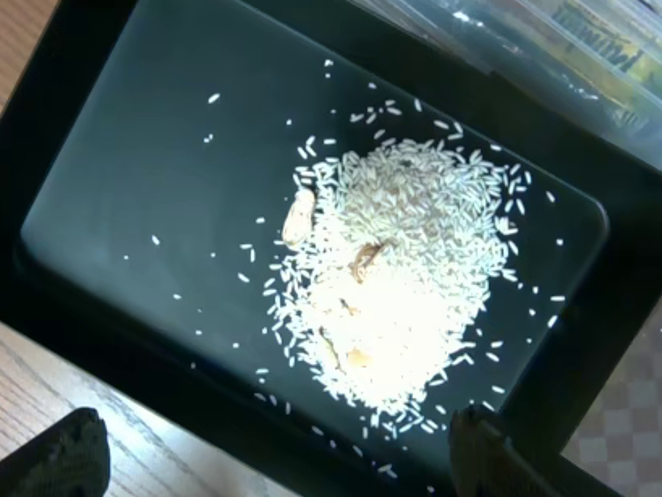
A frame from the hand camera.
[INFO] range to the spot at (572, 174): 249 millimetres
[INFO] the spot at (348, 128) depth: 250 millimetres
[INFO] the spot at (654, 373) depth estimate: 264 millimetres
